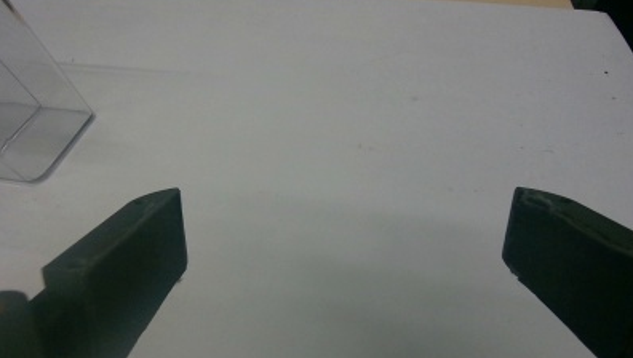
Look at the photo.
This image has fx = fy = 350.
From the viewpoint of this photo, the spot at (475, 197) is 17.3 cm away.
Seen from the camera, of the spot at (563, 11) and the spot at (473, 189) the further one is the spot at (563, 11).
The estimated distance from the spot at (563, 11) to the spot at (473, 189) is 19.3 cm.
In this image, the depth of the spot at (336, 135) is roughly 20.3 cm.
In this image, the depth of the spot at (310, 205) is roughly 17.5 cm.
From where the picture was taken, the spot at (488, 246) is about 15.7 cm away.
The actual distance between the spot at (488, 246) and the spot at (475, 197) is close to 2.7 cm.
